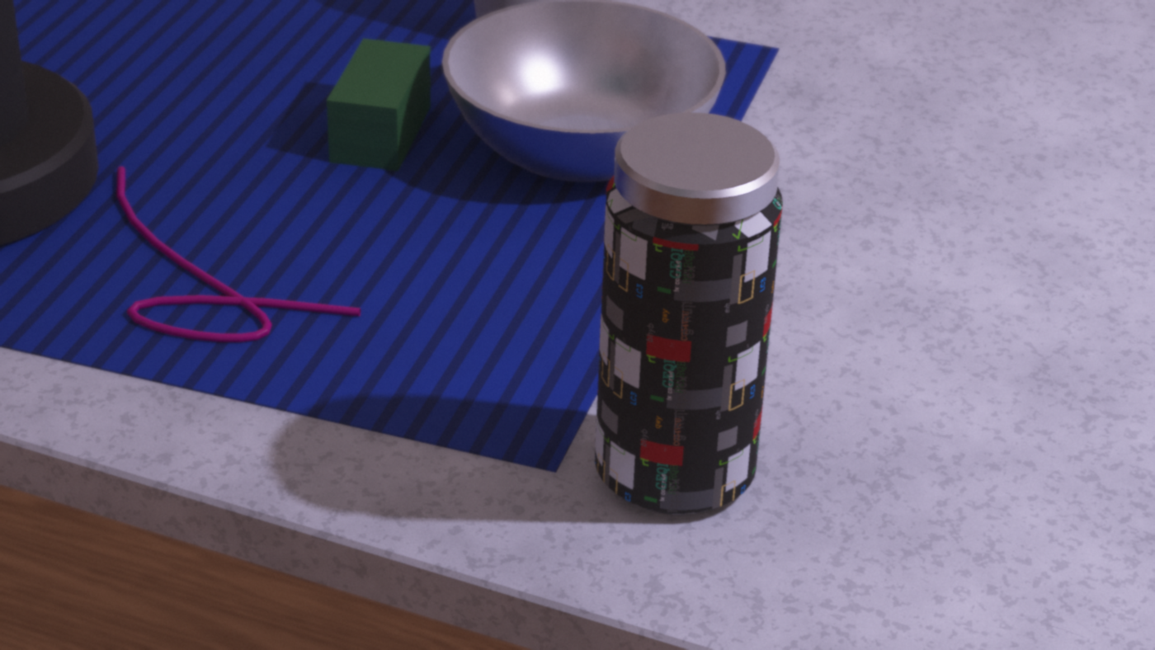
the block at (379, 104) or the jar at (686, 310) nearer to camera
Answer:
The jar
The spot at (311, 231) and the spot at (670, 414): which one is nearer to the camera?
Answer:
The spot at (670, 414)
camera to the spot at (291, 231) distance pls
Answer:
102.0 cm
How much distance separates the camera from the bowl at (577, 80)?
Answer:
112.2 cm
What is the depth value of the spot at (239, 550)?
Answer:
86.7 cm
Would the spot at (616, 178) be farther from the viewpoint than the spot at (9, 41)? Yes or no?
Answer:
No
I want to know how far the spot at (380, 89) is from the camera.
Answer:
106.4 cm
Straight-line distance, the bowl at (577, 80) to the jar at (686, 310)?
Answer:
35.2 cm
